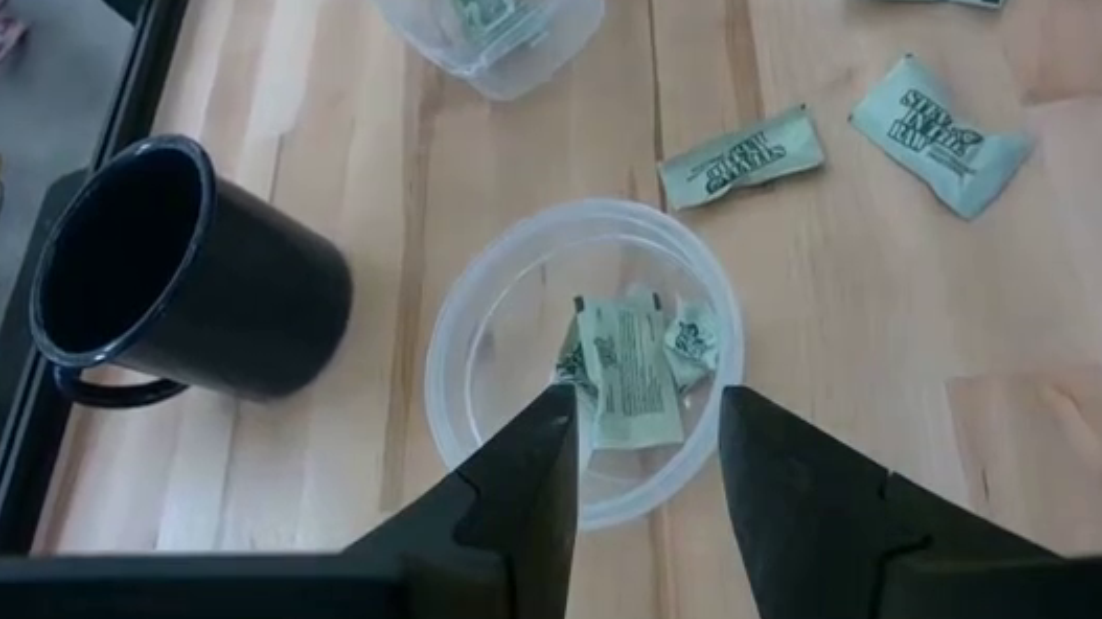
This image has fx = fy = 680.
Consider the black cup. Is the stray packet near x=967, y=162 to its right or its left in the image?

Right.

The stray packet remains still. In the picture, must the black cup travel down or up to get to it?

Up.

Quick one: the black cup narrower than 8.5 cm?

No.

